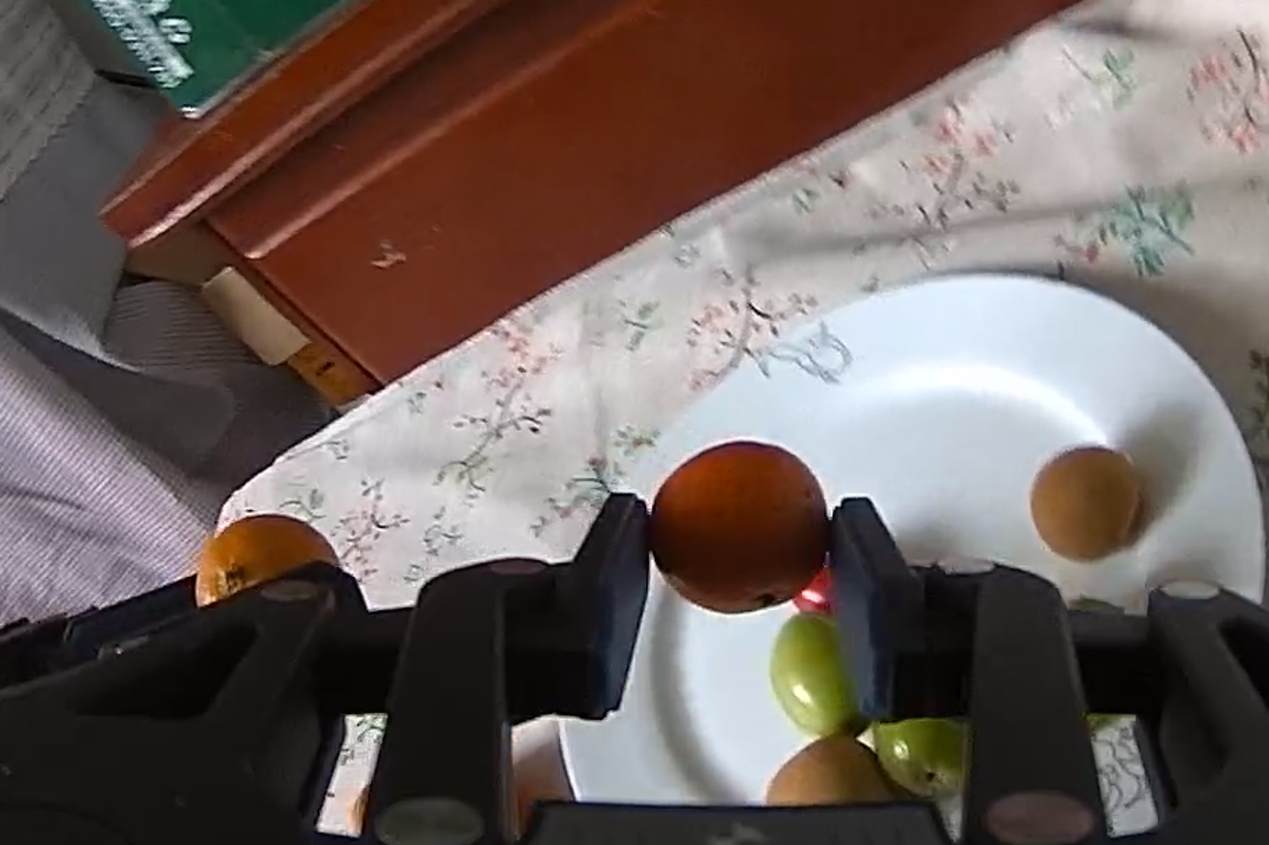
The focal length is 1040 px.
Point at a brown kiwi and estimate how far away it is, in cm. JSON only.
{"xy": [1089, 503], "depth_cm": 23.3}
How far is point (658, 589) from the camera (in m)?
0.309
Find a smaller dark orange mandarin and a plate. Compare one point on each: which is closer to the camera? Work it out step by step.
Smaller dark orange mandarin: at (738, 526), depth ≈ 13.7 cm
Plate: at (968, 371), depth ≈ 30.1 cm
Comparison: 13.7 < 30.1
Answer: smaller dark orange mandarin
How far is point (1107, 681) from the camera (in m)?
0.086
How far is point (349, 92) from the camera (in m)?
0.355
